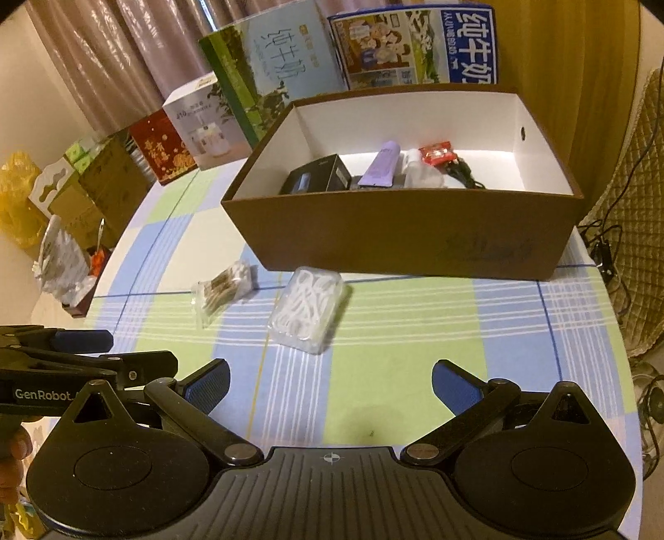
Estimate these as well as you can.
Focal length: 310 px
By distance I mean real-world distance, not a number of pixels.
The spot at pixel <366, 254> and the spot at pixel <522, 239> sit about 16 cm from each other.
The depth at the spot at pixel <429, 112> is 38 cm.
For the spot at pixel <247, 27> versus the spot at pixel <570, 312>, closer to the camera is the spot at pixel <570, 312>.
Checking the spot at pixel <119, 157> against the spot at pixel <522, 239>, the one with less depth is the spot at pixel <522, 239>.
From the spot at pixel <429, 112> to the spot at pixel <119, 157> it is 136 cm.
Looking through the camera, the spot at pixel <366, 254> is about 31 cm away.
